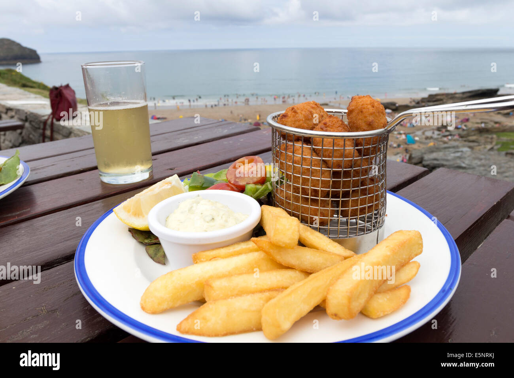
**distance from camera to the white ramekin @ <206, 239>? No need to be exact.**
The depth is 34 cm.

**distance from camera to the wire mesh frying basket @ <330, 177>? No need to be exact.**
The depth is 37 cm.

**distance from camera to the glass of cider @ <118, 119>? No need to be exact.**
The depth is 51 cm.

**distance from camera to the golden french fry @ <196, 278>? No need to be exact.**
The depth is 30 cm.

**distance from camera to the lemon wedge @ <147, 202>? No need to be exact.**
The depth is 41 cm.

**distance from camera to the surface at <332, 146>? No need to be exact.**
The depth is 36 cm.

